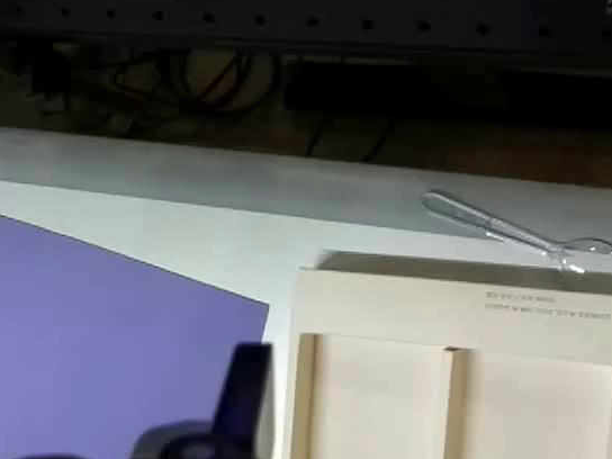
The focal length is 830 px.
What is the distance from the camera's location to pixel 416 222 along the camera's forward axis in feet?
1.522

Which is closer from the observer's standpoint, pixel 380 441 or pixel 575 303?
pixel 575 303

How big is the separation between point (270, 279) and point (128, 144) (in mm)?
127

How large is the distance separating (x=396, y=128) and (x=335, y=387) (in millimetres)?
794

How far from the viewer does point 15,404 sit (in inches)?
21.58

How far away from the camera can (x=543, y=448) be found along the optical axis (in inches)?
17.11

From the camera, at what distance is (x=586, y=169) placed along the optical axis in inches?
45.28

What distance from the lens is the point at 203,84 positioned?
49.25 inches

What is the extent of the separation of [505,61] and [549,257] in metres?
0.106

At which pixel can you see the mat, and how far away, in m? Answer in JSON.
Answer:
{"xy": [3, 360], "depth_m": 0.550}

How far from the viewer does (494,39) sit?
1.361 feet

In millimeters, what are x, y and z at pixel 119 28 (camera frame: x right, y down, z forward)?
(-105, -113, 483)

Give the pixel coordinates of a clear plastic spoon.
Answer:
(521,237)

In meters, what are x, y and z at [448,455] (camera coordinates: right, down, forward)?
(0.079, 0.125, 0.447)

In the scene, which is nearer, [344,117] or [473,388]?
[473,388]

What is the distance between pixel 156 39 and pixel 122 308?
0.543ft

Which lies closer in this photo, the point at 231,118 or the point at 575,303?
the point at 575,303

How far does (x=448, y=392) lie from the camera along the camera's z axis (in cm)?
44.3

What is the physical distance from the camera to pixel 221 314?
502 mm
